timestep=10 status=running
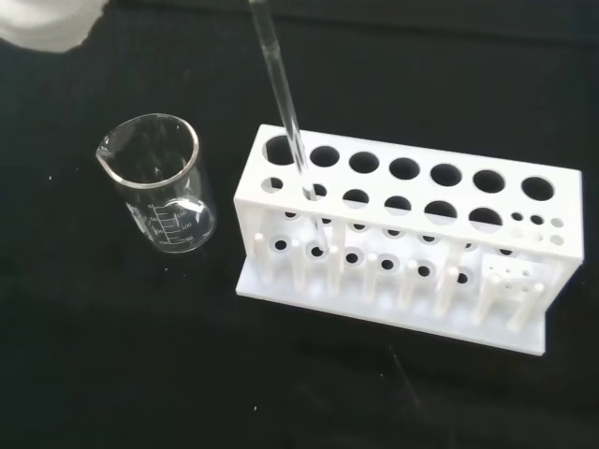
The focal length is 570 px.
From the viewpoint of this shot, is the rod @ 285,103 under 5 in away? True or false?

false

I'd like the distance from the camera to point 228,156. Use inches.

20.7 in

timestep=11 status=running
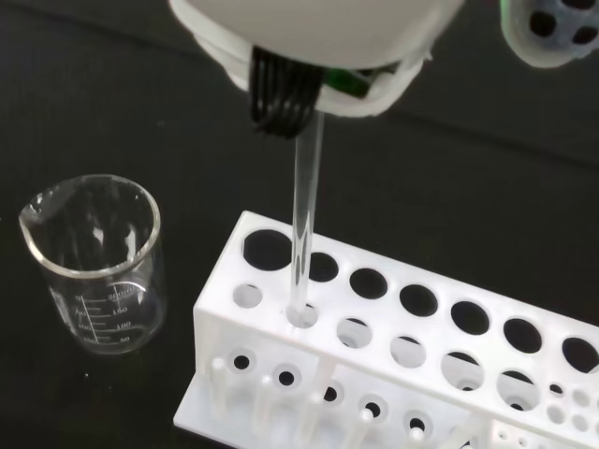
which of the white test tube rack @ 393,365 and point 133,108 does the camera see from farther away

point 133,108

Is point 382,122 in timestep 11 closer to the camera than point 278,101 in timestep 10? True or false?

false

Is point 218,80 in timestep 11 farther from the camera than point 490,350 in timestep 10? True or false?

true

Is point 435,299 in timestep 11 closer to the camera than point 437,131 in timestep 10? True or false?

true

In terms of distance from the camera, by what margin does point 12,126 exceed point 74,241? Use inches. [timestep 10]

3.0 in

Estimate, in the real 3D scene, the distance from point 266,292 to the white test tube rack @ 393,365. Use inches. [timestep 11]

3.0 in

